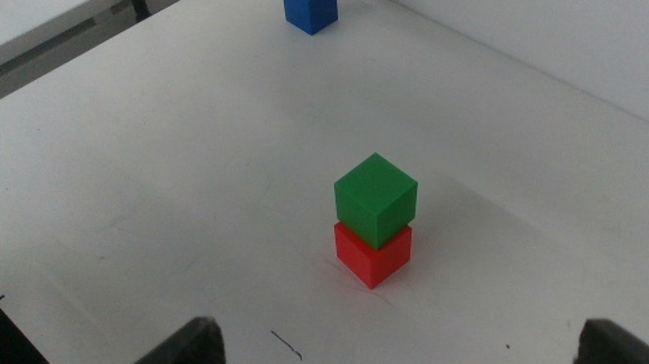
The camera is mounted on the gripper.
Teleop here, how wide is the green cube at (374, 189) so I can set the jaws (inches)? ~2.7 in
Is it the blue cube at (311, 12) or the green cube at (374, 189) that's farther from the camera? the blue cube
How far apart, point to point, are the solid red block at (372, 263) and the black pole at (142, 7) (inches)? ~23.9 in
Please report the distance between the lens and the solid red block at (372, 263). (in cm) ~50.6 cm
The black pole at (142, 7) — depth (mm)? ~875 mm
